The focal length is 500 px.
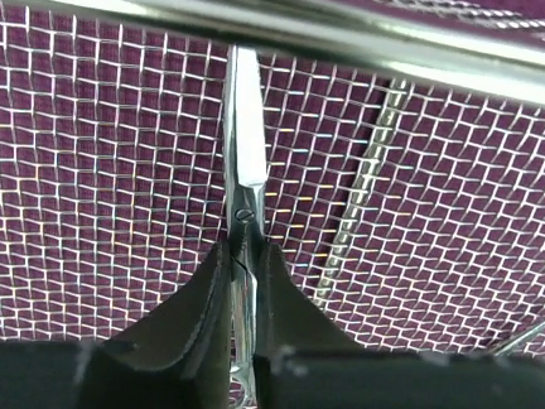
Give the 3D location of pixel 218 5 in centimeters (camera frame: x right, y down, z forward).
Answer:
(-1.0, -3.7, 9.2)

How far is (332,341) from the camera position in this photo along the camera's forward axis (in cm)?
7.9

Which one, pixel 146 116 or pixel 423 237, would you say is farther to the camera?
pixel 423 237

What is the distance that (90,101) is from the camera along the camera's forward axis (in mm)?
123

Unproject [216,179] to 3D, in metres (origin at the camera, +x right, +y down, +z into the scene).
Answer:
(-0.016, -0.007, 0.139)

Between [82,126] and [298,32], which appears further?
[82,126]

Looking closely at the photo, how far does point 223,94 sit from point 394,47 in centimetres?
4.4

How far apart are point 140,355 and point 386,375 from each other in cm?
4.5

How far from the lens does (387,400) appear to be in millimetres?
31

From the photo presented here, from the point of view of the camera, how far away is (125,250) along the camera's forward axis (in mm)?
152

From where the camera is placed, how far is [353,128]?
5.18 inches

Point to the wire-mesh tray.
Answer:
(245, 8)

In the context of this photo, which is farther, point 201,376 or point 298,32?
point 298,32

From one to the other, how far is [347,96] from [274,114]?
0.75 inches

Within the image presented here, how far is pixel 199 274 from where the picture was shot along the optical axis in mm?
115

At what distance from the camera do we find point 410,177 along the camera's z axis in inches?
5.56

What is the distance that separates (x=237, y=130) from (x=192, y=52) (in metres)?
0.022

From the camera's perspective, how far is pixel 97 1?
91 mm
